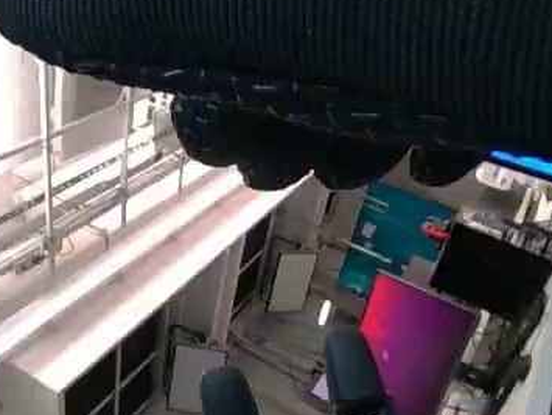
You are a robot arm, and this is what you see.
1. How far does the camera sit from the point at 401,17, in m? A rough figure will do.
It's 0.06 meters away.
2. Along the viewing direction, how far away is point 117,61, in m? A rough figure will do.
The depth is 0.08 meters.
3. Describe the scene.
A dark, ribbed shape fills the top of the view, with two dark gripper-like tips at the bottom. Beyond them is an indoor workspace with a long pale surface and metal rails on the left. On the right are a screen glowing pink and purple, a black panel and a teal surface.
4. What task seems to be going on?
Unclear; no object is plainly being handled.
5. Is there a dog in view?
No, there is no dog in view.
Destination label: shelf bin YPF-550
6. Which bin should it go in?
It should go in shelf bin YPF-550.
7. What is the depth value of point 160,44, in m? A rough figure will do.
0.07 meters, roughly.
